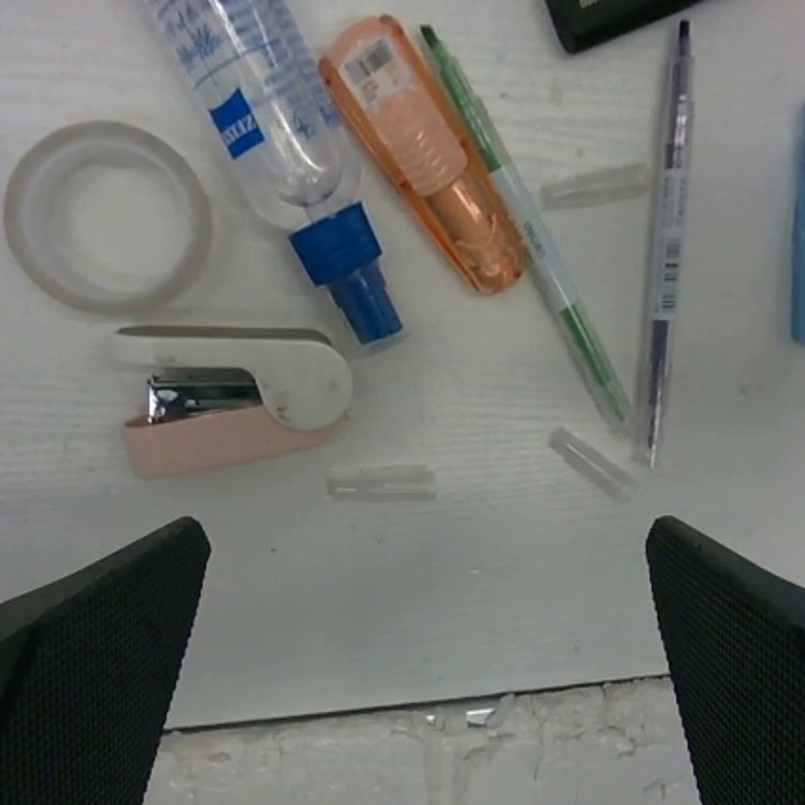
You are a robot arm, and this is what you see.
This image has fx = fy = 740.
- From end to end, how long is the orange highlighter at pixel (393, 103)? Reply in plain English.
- Tip to tip, the orange highlighter at pixel (393, 103) measures about 8.5 cm.
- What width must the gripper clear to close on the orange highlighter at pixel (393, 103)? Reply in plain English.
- From the image, the width of the orange highlighter at pixel (393, 103) is estimated at 2.7 cm.
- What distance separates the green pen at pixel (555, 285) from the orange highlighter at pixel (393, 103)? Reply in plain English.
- Between the green pen at pixel (555, 285) and the orange highlighter at pixel (393, 103), the distance is 7.4 cm.
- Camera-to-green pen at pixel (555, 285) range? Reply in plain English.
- Seen from the camera, the green pen at pixel (555, 285) lies at a depth of 23.8 cm.
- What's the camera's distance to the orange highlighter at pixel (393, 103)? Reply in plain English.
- Seen from the camera, the orange highlighter at pixel (393, 103) lies at a depth of 20.7 cm.
